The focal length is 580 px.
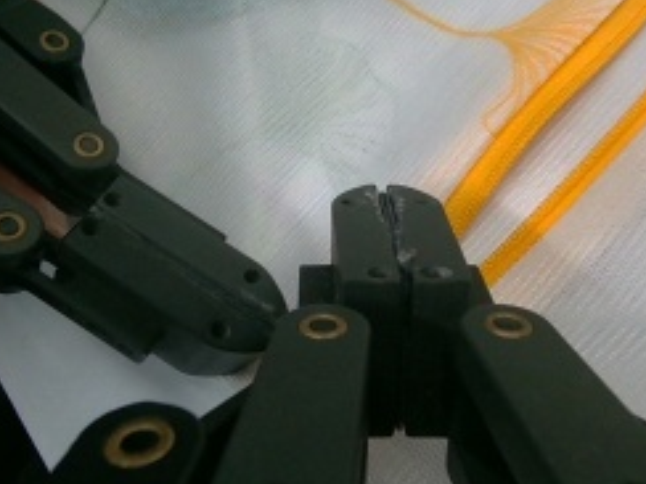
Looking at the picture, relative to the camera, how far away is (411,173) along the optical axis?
0.12 metres

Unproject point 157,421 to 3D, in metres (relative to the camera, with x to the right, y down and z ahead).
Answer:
(-0.017, 0.019, 0.061)

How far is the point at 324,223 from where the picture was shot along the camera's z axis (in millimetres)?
127

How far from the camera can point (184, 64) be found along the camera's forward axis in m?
0.15

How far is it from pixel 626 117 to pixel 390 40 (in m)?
0.06

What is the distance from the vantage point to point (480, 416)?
68 mm

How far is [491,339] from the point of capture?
6.8 cm

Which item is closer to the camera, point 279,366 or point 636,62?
point 279,366

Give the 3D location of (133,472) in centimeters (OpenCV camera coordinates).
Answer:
(-1.7, 2.1, 5.4)

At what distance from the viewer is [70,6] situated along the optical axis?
0.17 m

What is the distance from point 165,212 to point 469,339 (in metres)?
0.06

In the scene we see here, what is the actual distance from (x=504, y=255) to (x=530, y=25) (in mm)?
54

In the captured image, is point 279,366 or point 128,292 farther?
point 128,292

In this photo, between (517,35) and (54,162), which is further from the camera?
(517,35)

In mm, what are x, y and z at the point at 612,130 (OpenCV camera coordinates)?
(58, -22, 111)

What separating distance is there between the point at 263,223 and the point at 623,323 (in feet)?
0.25

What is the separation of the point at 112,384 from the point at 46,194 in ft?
0.16

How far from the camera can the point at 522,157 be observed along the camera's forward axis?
115 mm

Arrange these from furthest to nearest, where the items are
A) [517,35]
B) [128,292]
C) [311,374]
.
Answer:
1. [517,35]
2. [128,292]
3. [311,374]

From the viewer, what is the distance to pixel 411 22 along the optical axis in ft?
0.44

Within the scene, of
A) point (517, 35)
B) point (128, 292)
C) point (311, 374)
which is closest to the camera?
point (311, 374)

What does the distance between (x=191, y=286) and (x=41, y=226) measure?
2.5 centimetres

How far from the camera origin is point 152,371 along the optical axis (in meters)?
0.13
